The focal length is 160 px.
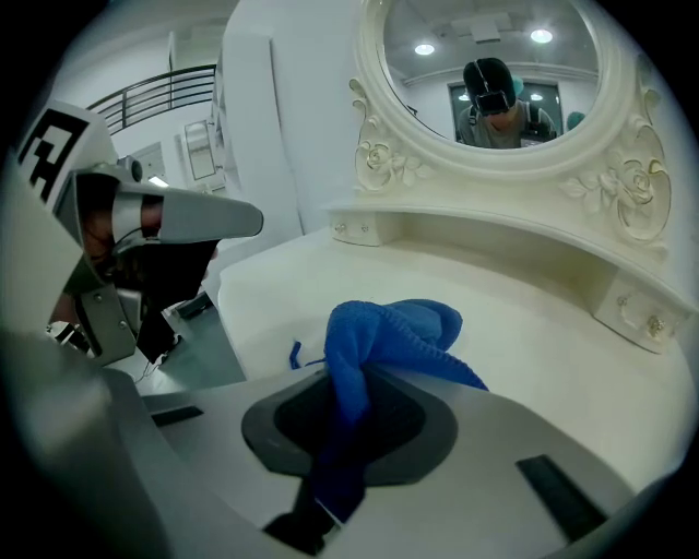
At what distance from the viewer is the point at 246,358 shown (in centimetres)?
14.3

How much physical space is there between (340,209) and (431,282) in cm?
24.8

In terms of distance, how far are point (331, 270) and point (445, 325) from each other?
0.688 ft

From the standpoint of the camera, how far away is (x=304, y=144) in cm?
55.4

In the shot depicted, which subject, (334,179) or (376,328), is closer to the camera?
(376,328)

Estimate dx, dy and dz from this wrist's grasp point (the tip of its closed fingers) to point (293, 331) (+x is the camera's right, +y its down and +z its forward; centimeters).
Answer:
(-6.1, 0.5, 6.7)

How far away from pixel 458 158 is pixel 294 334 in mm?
377

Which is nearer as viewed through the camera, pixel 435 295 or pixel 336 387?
pixel 336 387

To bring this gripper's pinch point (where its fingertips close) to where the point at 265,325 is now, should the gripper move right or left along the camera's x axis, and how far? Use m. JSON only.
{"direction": "left", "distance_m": 0.102}

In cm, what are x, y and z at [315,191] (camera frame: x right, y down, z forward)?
(-16.7, -38.0, 64.7)

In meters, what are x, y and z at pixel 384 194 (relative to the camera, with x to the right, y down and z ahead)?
(0.079, -0.216, 0.386)

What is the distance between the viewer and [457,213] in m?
0.192

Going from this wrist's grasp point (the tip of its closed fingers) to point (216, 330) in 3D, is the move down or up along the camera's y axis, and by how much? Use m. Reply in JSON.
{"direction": "down", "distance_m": 0.502}

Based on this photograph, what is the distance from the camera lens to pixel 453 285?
203mm

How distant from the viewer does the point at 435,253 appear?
0.286 metres

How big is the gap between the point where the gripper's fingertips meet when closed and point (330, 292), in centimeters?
13.3

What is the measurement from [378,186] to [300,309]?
0.355 meters

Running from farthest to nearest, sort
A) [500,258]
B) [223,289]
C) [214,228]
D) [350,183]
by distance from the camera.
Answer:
[350,183] → [223,289] → [500,258] → [214,228]

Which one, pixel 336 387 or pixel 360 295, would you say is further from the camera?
pixel 360 295

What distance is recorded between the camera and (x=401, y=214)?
354 millimetres

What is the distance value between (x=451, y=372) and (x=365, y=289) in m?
0.148

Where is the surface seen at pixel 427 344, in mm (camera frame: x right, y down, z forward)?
(50, 44, 102)

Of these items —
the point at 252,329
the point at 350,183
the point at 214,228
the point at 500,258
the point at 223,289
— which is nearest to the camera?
the point at 214,228

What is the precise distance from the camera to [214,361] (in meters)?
1.106

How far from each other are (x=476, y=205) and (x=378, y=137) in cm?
26.9

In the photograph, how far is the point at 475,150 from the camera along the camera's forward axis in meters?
0.196

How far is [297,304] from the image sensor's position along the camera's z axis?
217mm
